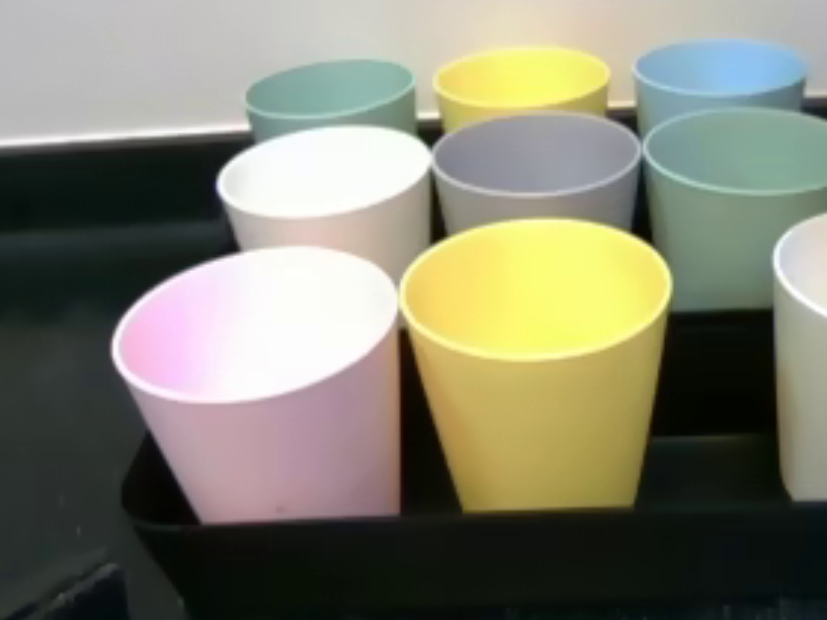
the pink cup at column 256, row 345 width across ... 0.07 m
